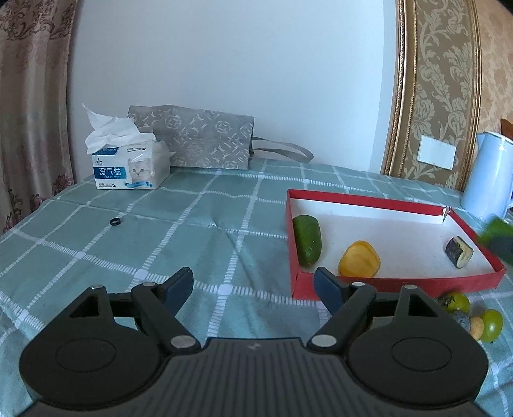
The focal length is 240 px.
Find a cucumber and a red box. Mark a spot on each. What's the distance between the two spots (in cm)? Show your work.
Cucumber: pixel (307, 230), depth: about 25.5 cm
Red box: pixel (392, 220), depth: about 35.4 cm
Offset across the image: about 17.4 cm
Depth offset = 35.4 - 25.5 = 9.9 cm
Distance = sqrt(offset across the image^2 + depth offset^2) = sqrt(17.4^2 + 9.9^2) = 20.0 cm
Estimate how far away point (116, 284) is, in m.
0.201
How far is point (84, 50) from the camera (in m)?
0.640
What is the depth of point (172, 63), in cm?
68.1
